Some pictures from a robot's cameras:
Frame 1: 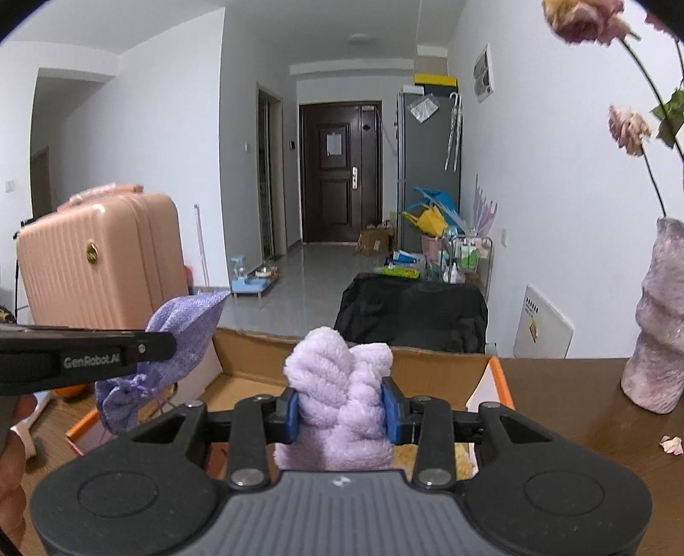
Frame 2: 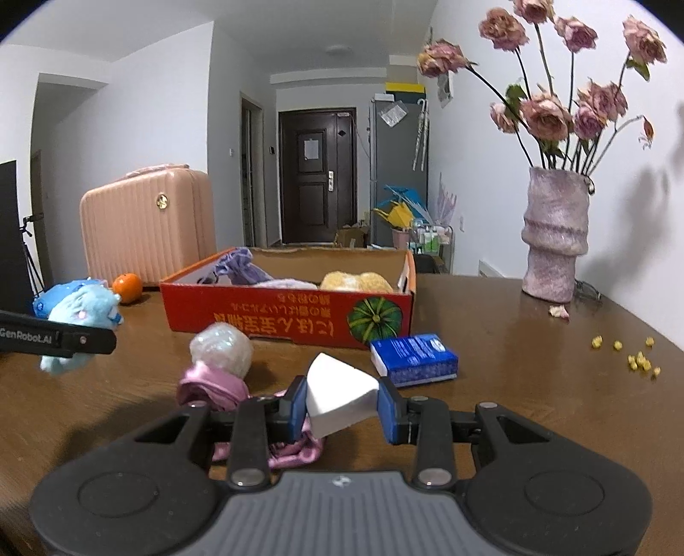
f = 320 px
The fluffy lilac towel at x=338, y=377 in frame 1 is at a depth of 0.120 m.
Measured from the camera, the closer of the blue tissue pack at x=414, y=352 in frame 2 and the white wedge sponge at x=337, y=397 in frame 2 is the white wedge sponge.
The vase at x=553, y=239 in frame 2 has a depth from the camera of 0.449 m.
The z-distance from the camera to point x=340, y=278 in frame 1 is 3.235 m.
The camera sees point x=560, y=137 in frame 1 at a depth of 0.805 m.
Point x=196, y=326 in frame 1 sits 0.207 m from the camera.
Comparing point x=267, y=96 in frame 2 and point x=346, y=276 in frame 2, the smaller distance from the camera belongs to point x=346, y=276 in frame 2.
